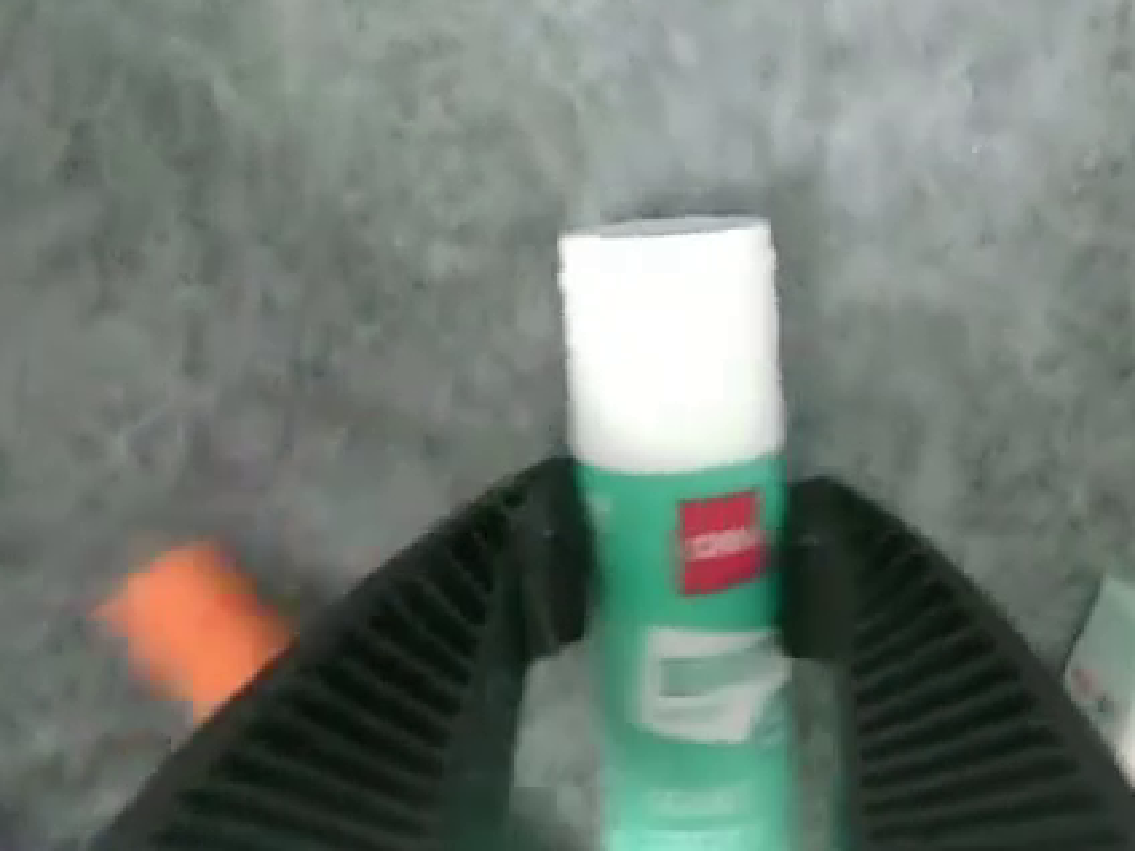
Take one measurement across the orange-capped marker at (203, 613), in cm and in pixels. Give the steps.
True size ≈ 1.5 cm
Edges: (141, 676), (243, 574)
Apparent size = √((243 − 141)² + (676 − 574)²) = 144 px
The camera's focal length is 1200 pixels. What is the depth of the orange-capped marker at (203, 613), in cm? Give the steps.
Distance = focal length × true size ÷ apparent size = 1200 × 1.5 ÷ 144 = 12.5 cm
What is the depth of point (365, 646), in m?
0.097
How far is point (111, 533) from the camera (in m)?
0.122
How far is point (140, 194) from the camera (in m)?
0.116
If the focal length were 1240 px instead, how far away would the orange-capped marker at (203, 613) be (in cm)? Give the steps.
Distance = focal length × true size ÷ apparent size = 1240 × 1.5 ÷ 144 = 12.9 cm
